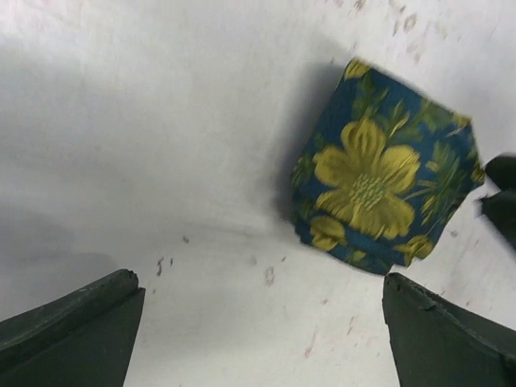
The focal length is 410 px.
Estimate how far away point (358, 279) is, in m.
0.267
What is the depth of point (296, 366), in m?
0.262
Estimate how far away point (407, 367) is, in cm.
12.1
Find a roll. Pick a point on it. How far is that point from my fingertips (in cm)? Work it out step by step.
Where the fingertips would meet: pixel (259, 279), depth ≈ 14.9 cm
Roll: pixel (380, 180), depth ≈ 16.6 cm
Forward = object depth − fingertip depth = 16.6 − 14.9 = 1.7 cm
Right of the fingertips ≈ 4.8 cm
Down from the fingertips ≈ -3.8 cm
Straight-line distance = √(forward² + right² + down²) = √(1.7² + 4.8² + (-3.8)²) = 6.4 cm
